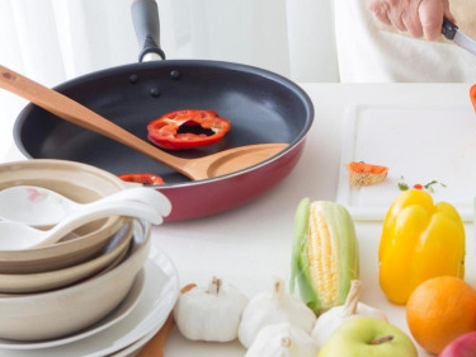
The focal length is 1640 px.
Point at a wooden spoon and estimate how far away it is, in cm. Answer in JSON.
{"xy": [126, 137], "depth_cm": 154.3}
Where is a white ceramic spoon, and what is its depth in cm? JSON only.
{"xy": [47, 236], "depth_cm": 126.0}
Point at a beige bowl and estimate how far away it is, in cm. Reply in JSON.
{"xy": [50, 303], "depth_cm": 123.9}
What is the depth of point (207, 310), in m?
1.31
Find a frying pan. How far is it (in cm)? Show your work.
Pixel: (163, 95)
Edge pixels: (23, 108), (307, 131)
Size in pixels = √((307 - 23)² + (131 - 108)²) = 285 px
Actual size ≈ 28.2 cm
Depth = focal length · actual size / size in pixels = 1640 · 28.2 / 285 = 162.3 cm
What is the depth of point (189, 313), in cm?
131.8
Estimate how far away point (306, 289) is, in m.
1.35
